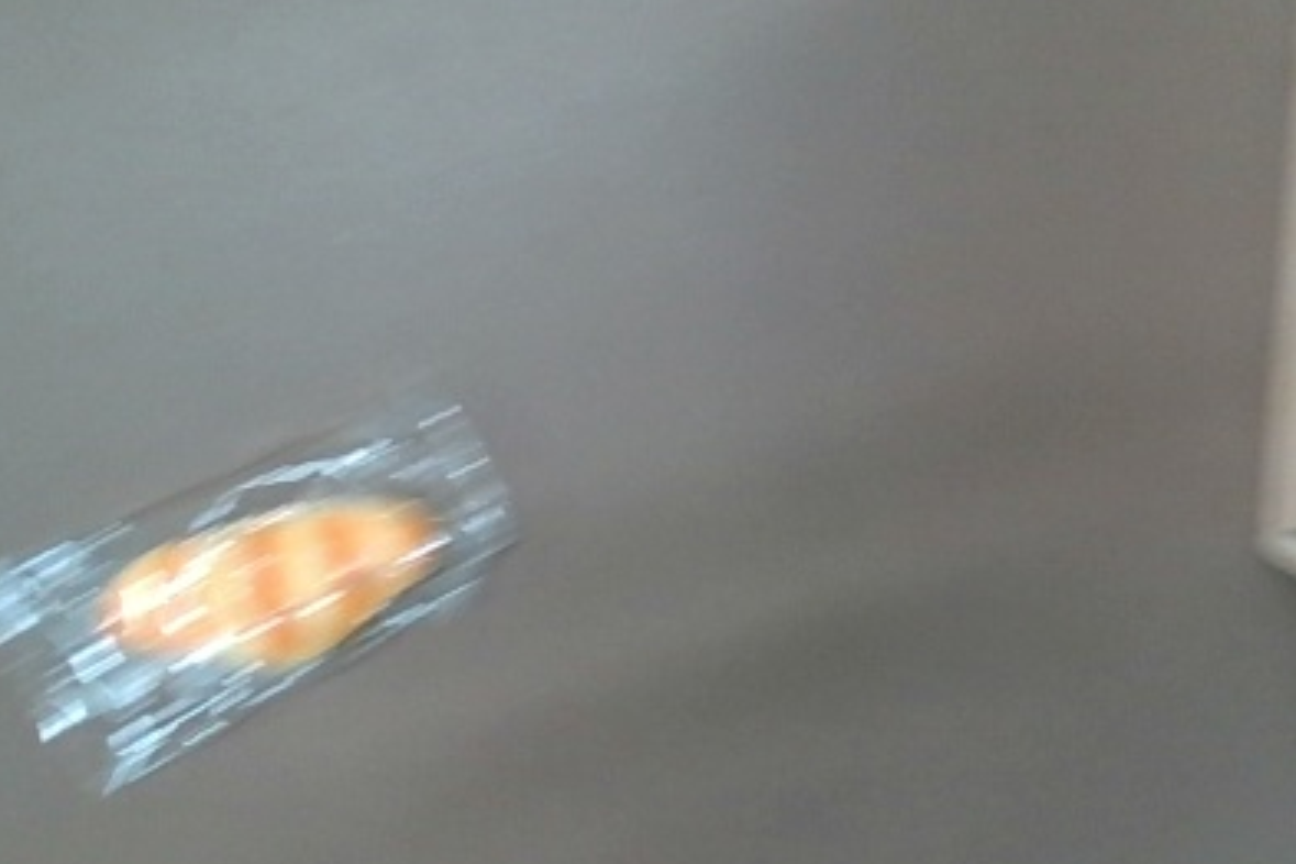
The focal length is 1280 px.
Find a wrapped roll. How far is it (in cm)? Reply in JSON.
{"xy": [258, 585], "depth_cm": 50.7}
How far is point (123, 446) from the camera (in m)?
0.502
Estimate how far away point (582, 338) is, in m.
0.514
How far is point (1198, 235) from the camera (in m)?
0.534
